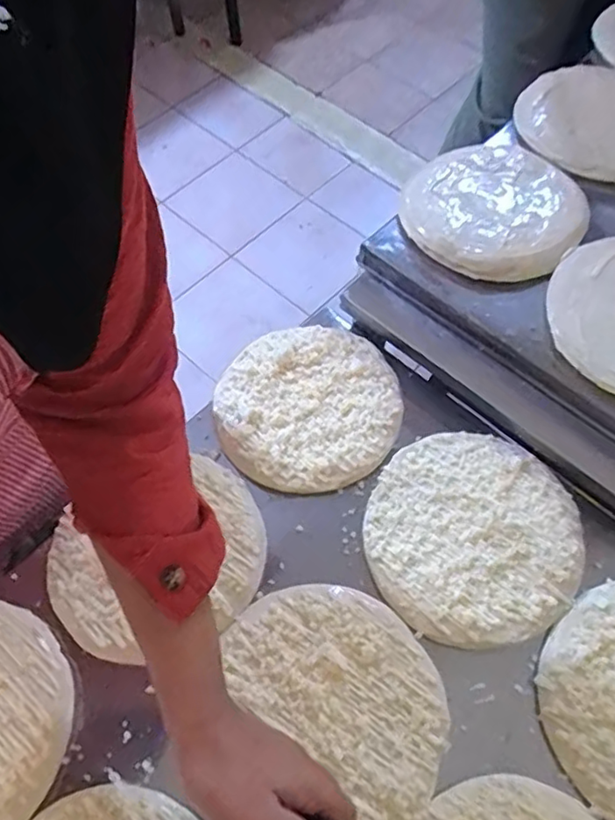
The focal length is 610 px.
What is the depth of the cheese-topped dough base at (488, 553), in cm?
58.2
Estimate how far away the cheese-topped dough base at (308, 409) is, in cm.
65.2
